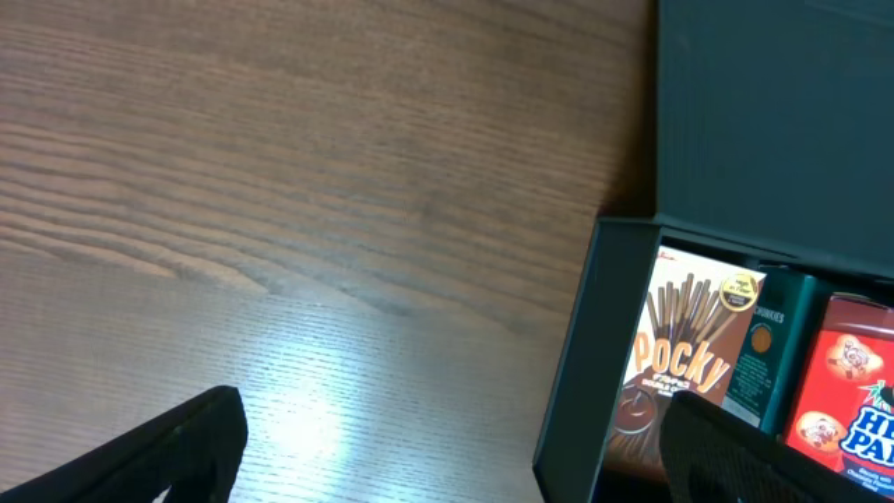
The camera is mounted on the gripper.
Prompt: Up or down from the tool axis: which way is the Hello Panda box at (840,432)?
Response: You'd move down.

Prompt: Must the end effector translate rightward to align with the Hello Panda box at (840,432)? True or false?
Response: True

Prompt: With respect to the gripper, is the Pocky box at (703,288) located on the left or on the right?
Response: For the Pocky box at (703,288), it's right.

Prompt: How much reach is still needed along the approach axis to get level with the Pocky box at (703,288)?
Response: Around 17.1 centimetres forward.

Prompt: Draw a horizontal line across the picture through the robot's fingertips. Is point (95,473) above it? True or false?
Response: False.

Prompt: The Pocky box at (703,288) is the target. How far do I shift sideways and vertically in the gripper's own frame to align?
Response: Shift 15.8 centimetres right and 7.2 centimetres down.

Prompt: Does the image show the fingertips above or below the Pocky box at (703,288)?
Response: The fingertips appear below the Pocky box at (703,288) in the image.

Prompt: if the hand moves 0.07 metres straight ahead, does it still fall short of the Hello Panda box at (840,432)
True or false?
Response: True

